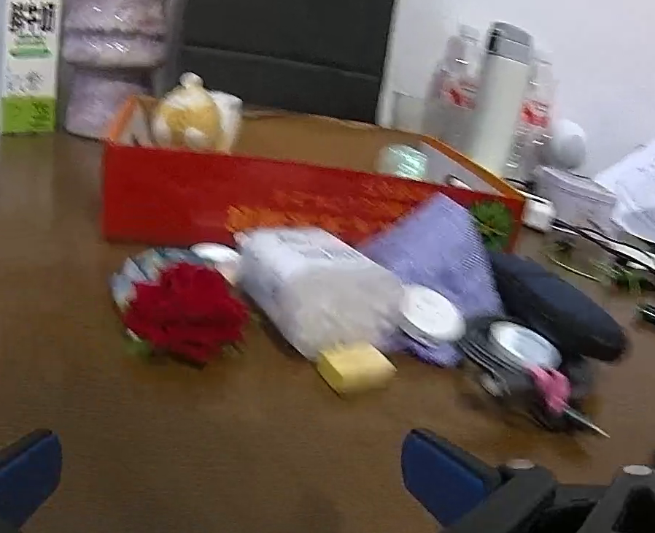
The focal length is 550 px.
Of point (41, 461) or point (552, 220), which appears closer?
point (41, 461)

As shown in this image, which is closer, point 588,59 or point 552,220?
point 552,220

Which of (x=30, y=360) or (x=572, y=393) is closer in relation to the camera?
(x=30, y=360)

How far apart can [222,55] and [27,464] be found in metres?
0.585

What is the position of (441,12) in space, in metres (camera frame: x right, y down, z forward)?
(0.177, -0.367, 0.723)

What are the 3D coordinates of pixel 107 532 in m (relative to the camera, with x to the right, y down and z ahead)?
(-0.070, 0.089, 0.155)

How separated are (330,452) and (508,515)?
14.6cm

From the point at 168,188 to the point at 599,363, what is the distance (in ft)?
1.040

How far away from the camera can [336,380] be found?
254 mm

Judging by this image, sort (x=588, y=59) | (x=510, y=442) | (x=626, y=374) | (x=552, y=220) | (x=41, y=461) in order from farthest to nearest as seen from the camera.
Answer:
(x=588, y=59), (x=552, y=220), (x=626, y=374), (x=510, y=442), (x=41, y=461)

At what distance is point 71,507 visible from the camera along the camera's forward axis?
159 mm

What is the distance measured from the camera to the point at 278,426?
226mm

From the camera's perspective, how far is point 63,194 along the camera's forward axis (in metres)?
0.427

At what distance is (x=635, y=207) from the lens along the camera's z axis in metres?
0.798

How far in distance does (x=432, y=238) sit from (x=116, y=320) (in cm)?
19.4

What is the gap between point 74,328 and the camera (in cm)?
25.5

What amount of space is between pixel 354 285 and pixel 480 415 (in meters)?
0.093

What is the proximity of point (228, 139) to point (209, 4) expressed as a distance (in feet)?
0.644

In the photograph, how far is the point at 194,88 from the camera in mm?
430

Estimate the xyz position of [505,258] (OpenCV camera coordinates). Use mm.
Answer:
(132, -7, 390)

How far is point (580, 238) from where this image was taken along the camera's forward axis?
2.072 feet

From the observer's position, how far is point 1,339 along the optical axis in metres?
0.232

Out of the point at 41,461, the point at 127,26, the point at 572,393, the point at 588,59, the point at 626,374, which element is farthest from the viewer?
the point at 588,59
